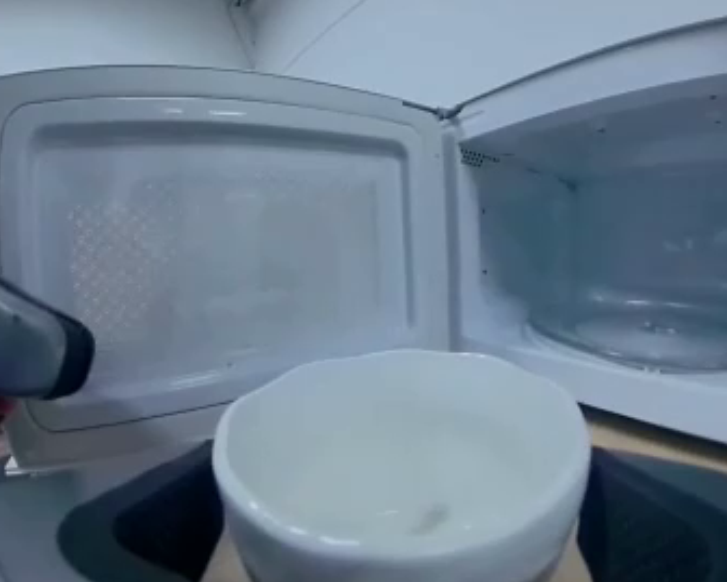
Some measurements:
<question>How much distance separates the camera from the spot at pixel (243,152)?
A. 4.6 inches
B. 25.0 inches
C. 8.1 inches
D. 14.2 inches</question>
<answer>C. 8.1 inches</answer>
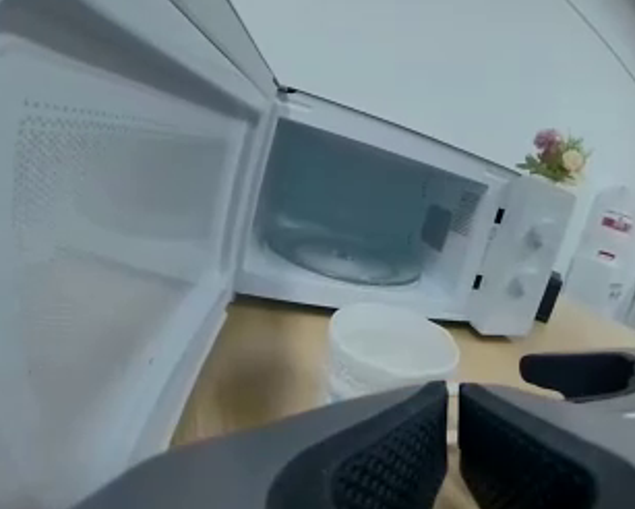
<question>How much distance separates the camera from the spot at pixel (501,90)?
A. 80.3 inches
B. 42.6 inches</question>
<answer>B. 42.6 inches</answer>
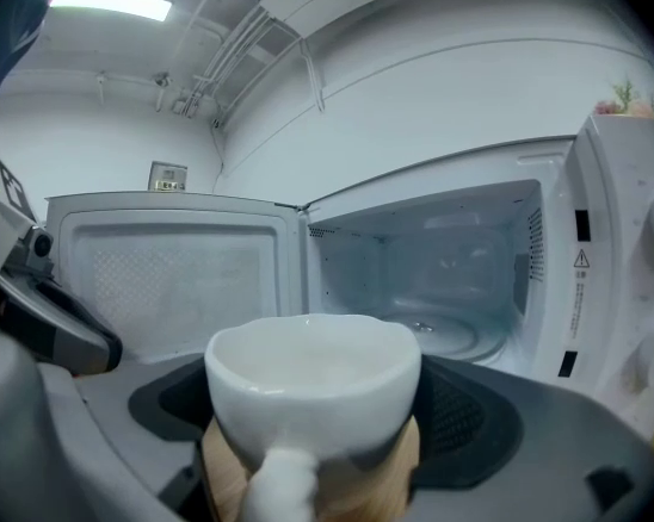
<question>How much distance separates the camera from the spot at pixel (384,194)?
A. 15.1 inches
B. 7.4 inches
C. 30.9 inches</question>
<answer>B. 7.4 inches</answer>
